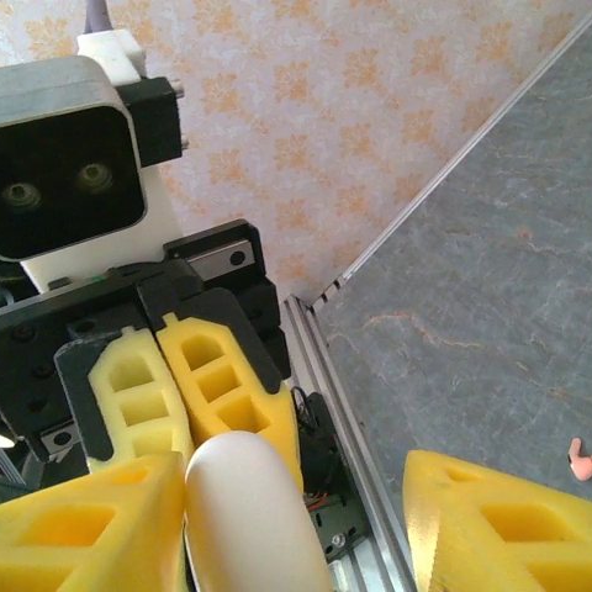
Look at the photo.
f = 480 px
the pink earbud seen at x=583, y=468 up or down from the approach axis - Down
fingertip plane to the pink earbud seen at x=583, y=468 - 19.4 centimetres
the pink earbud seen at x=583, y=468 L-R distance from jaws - Right 21.5 centimetres
